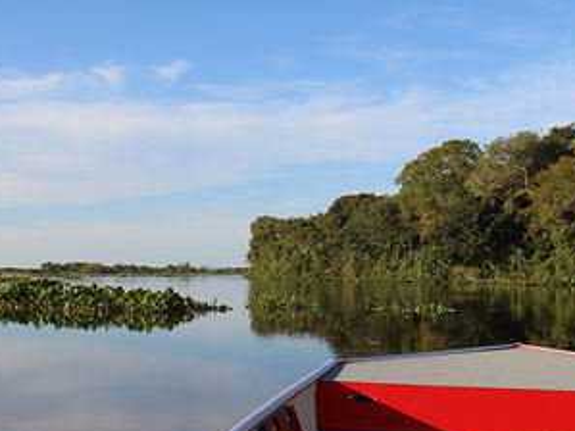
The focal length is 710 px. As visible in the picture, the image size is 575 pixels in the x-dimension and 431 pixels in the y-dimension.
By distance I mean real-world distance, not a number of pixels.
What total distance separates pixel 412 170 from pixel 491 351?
44593 mm

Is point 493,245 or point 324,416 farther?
point 493,245

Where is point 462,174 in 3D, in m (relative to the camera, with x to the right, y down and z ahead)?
(11.17, -2.60, 46.19)

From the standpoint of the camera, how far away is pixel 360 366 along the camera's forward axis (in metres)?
4.46

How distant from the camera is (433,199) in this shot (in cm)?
4608

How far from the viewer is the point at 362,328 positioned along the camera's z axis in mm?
15027

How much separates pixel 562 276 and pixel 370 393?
109 feet

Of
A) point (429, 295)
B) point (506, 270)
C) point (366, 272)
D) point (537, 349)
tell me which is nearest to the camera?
point (537, 349)

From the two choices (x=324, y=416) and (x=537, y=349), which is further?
(x=537, y=349)

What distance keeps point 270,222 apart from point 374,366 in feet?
204

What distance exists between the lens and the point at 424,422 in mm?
3832

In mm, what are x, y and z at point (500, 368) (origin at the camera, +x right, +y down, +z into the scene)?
(1376, 992, 4621)

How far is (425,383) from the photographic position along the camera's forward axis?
392 centimetres

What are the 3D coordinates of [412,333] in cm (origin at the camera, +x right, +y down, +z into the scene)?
(246, 235, 1407)

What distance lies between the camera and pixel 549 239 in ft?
120

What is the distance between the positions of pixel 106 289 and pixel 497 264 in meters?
25.0

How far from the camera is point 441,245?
131ft

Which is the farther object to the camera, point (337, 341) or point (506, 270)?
point (506, 270)

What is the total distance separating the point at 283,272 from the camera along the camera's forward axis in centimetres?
5631

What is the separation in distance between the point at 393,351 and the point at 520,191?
29862 millimetres

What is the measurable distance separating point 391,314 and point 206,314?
4922 millimetres

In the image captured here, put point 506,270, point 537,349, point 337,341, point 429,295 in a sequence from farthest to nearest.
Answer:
point 506,270
point 429,295
point 337,341
point 537,349

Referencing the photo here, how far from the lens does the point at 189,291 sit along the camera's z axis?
33.5m
